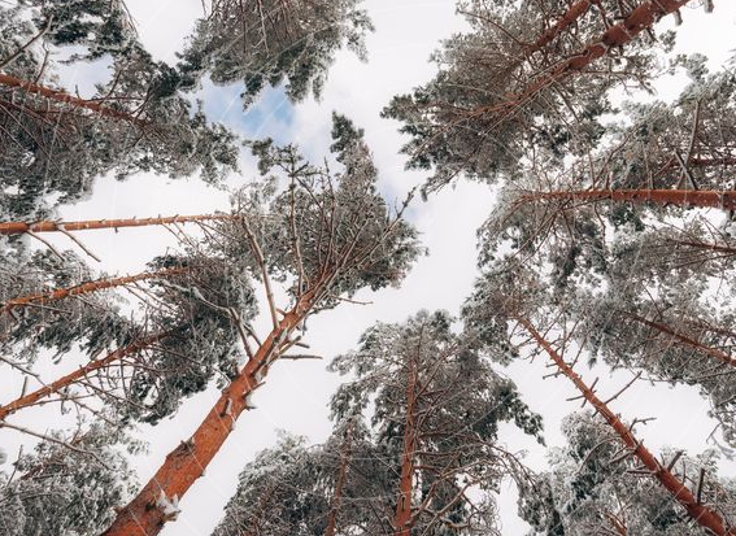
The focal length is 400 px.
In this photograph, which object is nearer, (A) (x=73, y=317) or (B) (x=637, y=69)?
(B) (x=637, y=69)

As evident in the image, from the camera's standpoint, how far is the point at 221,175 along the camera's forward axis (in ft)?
33.9

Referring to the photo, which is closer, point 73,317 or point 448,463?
point 448,463

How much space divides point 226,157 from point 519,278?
280 inches

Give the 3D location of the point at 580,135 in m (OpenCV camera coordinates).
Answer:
(3.03, -1.85, 5.36)

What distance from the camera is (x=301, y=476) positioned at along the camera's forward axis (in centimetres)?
924

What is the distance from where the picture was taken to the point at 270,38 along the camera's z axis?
718cm

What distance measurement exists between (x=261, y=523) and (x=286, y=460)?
184cm

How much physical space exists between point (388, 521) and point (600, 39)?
6.06 meters

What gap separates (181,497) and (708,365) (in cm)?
841

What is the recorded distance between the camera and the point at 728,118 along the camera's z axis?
229 inches

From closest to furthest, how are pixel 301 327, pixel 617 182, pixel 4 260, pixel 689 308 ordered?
pixel 301 327 → pixel 617 182 → pixel 689 308 → pixel 4 260

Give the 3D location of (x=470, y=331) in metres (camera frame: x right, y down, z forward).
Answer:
(2.36, 1.44, 8.67)

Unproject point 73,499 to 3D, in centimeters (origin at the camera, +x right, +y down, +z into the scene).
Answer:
(-620, 500, 934)

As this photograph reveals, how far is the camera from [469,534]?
22.5ft

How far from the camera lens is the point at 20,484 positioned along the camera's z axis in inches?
364

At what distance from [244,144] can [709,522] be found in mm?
9947

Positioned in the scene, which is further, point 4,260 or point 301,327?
point 4,260

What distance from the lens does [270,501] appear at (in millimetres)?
9095

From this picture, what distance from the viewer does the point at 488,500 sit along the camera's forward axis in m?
6.84

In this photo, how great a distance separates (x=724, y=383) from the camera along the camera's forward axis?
7.10 metres

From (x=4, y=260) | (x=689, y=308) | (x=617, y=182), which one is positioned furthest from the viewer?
(x=4, y=260)

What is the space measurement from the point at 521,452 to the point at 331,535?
12.7 ft
